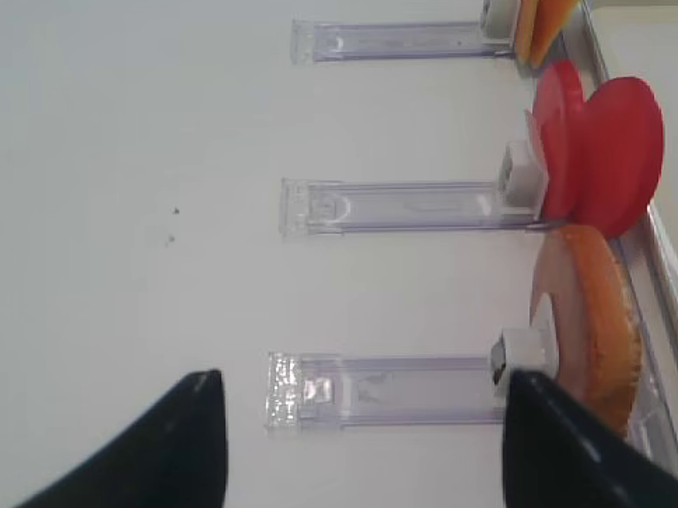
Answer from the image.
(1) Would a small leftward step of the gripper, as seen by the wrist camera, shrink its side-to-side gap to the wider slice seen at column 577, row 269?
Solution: No.
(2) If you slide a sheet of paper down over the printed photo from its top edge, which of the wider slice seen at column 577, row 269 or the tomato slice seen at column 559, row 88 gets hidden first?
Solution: The tomato slice.
